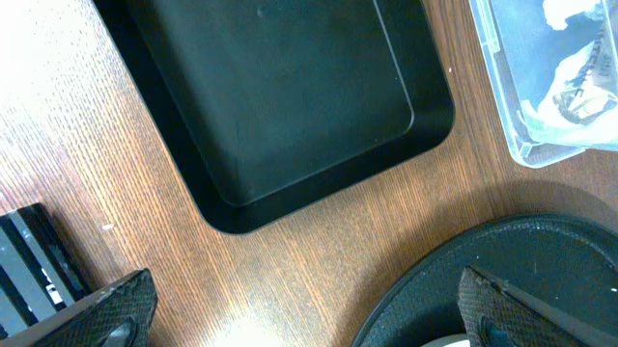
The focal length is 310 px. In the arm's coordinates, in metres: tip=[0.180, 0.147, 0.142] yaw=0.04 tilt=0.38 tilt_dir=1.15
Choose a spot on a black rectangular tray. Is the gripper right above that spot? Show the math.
Black rectangular tray: pixel (293, 87)
Going straight down, the gripper lands at: (276, 196)
Gap right in the image ~ 0.013 m
Gap up in the image ~ 0.083 m
Image right, in the arm's axes = (cos(yaw), sin(yaw)) = (cos(0.04), sin(0.04)) = (0.999, 0.040)
Image up, in the arm's axes = (-sin(yaw), cos(yaw)) = (-0.040, 0.999)
Move = gap right * image right + gap up * image up = 0.013 * (0.999, 0.040) + 0.083 * (-0.040, 0.999) = (0.010, 0.083) m
Target = tip + move = (0.180, 0.147) + (0.010, 0.083) = (0.190, 0.230) m
Distance to move = sqrt(0.010**2 + 0.083**2) = 0.084 m
Lined up (within 0.02 m)? 0.084 >= 0.02, so no
